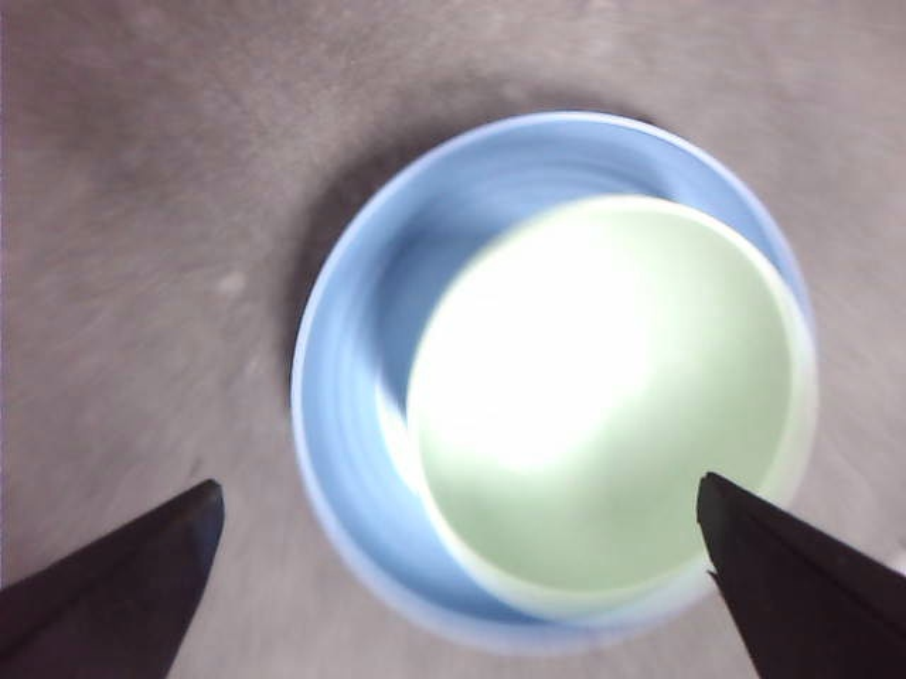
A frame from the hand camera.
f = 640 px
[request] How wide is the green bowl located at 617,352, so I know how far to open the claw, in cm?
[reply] 13.6 cm
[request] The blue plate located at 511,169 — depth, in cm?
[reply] 23.4 cm
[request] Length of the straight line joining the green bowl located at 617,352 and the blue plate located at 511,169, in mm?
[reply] 86 mm
